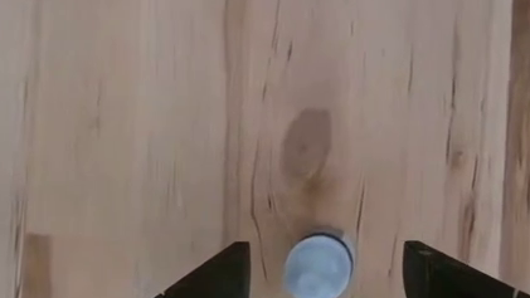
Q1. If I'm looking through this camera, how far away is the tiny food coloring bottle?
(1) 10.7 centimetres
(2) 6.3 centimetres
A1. 1

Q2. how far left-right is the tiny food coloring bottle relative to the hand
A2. 0.3 centimetres to the left.

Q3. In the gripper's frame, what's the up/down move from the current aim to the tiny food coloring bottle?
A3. 0.2 centimetres down.

